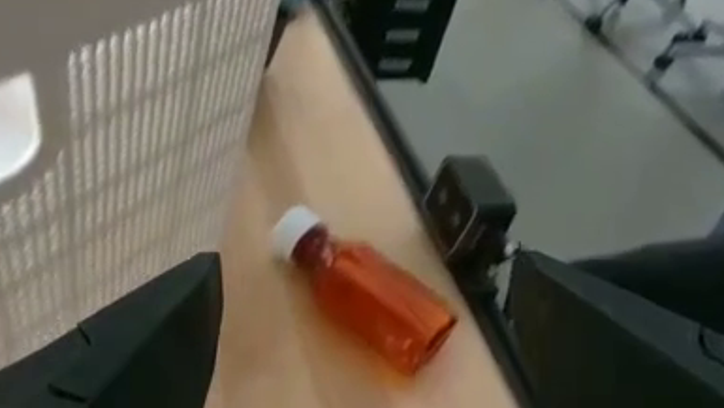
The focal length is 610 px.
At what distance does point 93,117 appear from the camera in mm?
123

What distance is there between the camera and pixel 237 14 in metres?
0.145

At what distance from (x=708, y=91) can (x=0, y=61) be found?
8.776 ft

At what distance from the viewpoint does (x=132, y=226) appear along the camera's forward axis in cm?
16.2

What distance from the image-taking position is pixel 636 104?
217.6 centimetres

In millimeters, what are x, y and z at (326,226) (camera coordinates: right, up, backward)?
(-20, -12, -337)

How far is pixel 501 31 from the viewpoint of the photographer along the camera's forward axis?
2.364m

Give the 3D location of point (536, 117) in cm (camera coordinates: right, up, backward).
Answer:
(55.5, 27.9, -198.2)

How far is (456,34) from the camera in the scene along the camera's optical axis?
2260 mm

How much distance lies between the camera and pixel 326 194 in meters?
0.385

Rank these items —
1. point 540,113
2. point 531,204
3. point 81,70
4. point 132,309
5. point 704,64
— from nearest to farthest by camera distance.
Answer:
point 132,309
point 81,70
point 531,204
point 540,113
point 704,64

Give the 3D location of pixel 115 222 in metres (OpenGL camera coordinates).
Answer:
(-0.064, -0.005, -0.153)

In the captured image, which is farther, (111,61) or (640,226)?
(640,226)

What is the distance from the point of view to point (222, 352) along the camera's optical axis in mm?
294

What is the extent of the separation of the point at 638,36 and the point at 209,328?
2844 mm

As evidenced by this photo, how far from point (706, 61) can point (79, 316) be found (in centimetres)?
284.4

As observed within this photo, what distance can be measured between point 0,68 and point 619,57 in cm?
260.4

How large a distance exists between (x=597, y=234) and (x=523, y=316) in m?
1.659

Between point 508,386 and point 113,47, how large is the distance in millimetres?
266

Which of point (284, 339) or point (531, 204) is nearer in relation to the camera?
point (284, 339)

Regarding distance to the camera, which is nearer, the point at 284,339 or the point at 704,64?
the point at 284,339

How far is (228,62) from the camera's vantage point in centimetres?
15.5

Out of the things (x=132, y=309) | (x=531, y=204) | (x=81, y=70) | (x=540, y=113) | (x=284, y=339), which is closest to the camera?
(x=132, y=309)
